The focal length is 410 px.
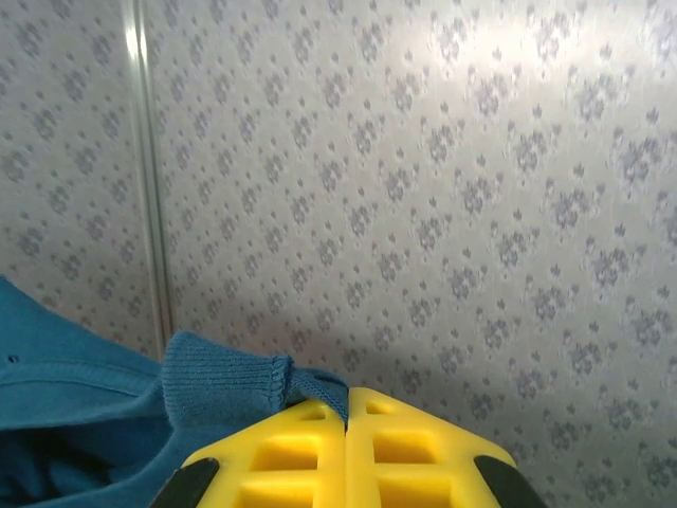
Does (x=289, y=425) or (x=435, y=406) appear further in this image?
(x=435, y=406)

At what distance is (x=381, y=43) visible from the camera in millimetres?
572

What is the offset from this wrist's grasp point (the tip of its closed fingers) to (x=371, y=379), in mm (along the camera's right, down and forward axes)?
(56, 187, 642)

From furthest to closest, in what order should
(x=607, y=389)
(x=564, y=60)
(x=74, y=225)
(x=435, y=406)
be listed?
1. (x=74, y=225)
2. (x=435, y=406)
3. (x=607, y=389)
4. (x=564, y=60)

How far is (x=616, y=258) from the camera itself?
498 mm

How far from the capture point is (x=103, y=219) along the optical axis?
31.92 inches

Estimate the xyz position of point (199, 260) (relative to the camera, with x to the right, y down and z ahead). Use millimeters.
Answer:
(-302, 14, 885)

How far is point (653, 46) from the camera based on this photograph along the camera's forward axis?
16.96 inches

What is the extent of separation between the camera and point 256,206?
30.13 inches

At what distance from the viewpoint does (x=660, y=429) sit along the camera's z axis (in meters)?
0.522

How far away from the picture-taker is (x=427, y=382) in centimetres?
67.9

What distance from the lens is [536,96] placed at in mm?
496

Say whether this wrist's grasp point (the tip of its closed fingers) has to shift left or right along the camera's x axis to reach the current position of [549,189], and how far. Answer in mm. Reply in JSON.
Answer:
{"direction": "right", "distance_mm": 262}

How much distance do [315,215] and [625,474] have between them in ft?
1.917

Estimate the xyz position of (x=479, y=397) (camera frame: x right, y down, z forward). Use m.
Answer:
(0.217, 0.222, 0.639)

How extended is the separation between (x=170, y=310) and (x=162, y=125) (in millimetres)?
420

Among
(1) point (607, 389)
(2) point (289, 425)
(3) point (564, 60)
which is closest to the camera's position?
(2) point (289, 425)

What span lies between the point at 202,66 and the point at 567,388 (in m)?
0.788

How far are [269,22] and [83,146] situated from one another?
410 mm

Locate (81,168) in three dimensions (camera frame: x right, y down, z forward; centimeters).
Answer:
(-47.7, -15.8, 75.6)

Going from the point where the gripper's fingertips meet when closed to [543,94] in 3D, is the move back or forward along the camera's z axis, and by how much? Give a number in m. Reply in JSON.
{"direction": "forward", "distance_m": 0.398}

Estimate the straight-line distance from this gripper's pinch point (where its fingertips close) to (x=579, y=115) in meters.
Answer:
0.515

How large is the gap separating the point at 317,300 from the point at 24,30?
2.088 feet

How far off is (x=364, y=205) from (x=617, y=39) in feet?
1.214

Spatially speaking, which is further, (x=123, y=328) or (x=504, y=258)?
(x=123, y=328)

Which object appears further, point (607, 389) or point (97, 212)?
point (97, 212)

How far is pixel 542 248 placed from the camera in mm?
537
